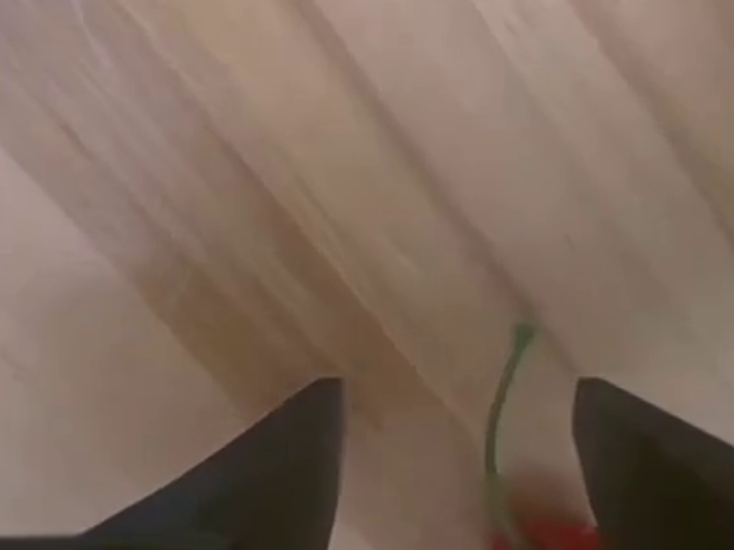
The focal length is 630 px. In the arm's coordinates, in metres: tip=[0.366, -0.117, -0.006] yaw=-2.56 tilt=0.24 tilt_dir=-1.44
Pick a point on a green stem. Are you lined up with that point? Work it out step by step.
Green stem: at (493, 446)
Spot straight below the gripper: (464, 391)
Error right in the image ~ 0.006 m
Error up in the image ~ -0.011 m
Image right, in the arm's axes = (cos(yaw), sin(yaw)) = (cos(-2.56), sin(-2.56)) = (-0.836, -0.549)
Image up, in the arm's axes = (-sin(yaw), cos(yaw)) = (0.549, -0.836)
Move = error right * image right + error up * image up = 0.006 * (-0.836, -0.549) + (-0.011) * (0.549, -0.836) = (-0.011, 0.006) m
New position = tip + move = (0.366, -0.117) + (-0.011, 0.006) = (0.355, -0.111) m
Distance to move = sqrt((-0.011)**2 + 0.006**2) = 0.013 m
Lined up (within 0.02 m)? 0.013 < 0.02, so yes
